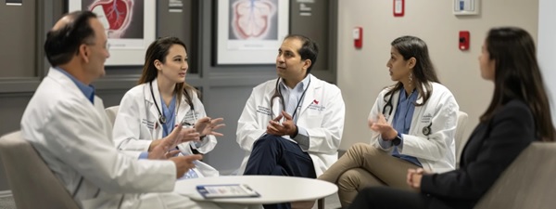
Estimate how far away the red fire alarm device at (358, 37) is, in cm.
734.4
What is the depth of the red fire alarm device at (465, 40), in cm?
651.6
